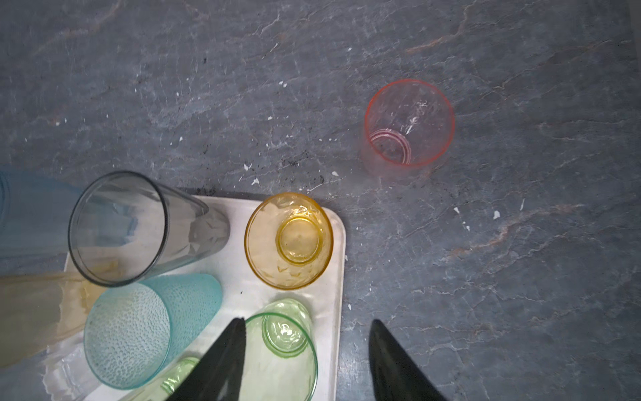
**how much further forward from fingertips to the tall translucent blue tumbler near (145, 319)
Reply in plain English.**
Roughly 6 centimetres.

**Estimate the straight-line distance from the gripper tips to the tray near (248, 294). Reply in plain English.**
About 22 centimetres from the tray.

**The tall translucent blue tumbler near (145, 319) sideways from the fingers: how far? Reply in plain English.**
Estimate: 13 centimetres left.

